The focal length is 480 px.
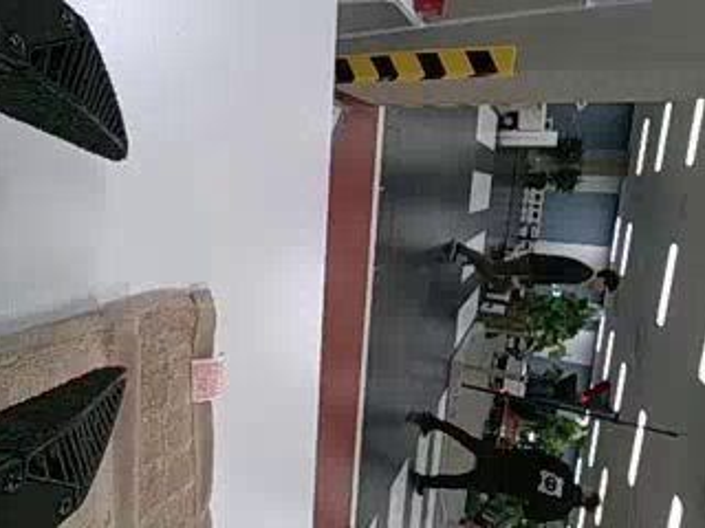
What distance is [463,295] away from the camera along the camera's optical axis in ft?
22.157

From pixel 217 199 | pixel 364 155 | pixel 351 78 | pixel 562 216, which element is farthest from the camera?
pixel 562 216

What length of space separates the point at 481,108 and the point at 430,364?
3.347m

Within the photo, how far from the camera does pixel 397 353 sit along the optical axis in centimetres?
393.5

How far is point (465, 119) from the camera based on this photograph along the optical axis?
5.332m

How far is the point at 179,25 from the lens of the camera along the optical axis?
24.0 cm

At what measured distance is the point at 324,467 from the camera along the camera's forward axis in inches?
109.41

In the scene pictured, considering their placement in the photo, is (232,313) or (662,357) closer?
(232,313)

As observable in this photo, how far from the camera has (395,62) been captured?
6.247ft

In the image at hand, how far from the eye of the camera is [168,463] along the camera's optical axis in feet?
0.859

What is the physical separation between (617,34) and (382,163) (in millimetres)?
1573

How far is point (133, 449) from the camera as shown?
232mm

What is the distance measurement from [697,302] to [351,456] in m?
5.019

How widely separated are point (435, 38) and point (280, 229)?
1.711m

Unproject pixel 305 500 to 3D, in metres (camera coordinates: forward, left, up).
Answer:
(0.458, 0.046, -0.229)

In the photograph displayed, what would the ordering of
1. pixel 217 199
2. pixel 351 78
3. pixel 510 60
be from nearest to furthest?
pixel 217 199, pixel 510 60, pixel 351 78

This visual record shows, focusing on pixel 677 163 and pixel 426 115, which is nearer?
pixel 426 115

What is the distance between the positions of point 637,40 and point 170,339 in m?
1.843

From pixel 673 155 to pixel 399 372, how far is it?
22.100ft

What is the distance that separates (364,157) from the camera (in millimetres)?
2739

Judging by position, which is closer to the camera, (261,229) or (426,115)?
(261,229)

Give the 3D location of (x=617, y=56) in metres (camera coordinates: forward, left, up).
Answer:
(1.632, -0.864, 0.682)

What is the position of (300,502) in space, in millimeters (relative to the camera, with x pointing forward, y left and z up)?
(452, 50, -228)
